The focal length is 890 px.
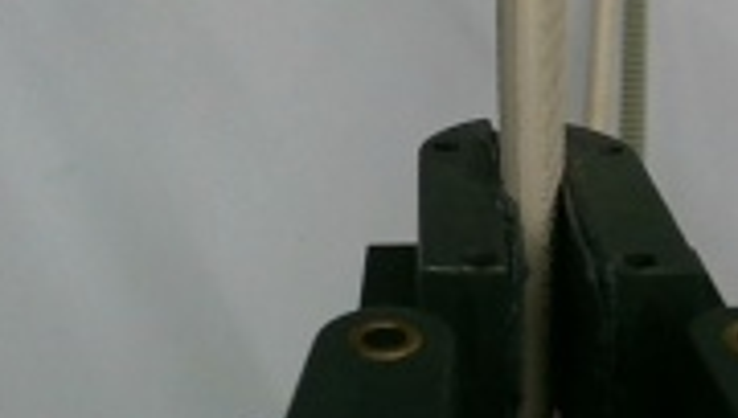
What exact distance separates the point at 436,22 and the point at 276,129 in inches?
2.11

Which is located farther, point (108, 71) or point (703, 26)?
point (703, 26)

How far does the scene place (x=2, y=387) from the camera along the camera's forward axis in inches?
7.08

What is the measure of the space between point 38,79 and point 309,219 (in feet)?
0.226

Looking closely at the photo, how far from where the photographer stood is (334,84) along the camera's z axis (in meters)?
0.219

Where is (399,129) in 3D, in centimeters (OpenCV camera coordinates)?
(0.8, -2.0, 21.7)

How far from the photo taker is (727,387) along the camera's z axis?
6.4 cm

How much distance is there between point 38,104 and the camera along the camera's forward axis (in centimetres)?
20.4

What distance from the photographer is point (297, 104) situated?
21.5 cm

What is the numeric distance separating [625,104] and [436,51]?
53mm

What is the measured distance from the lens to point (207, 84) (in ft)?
0.697

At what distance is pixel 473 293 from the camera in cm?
7.6

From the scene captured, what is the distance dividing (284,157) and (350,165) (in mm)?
15

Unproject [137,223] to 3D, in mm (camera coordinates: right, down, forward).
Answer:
(-49, 3, 197)

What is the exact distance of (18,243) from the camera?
19.1 cm

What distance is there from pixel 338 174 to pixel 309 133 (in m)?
0.012

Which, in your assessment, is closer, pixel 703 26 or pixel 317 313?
pixel 317 313

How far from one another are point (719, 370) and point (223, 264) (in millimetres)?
142

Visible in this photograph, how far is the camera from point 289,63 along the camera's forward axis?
219mm

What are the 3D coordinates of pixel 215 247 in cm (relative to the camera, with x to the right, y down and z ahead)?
(-3.3, 0.8, 19.7)
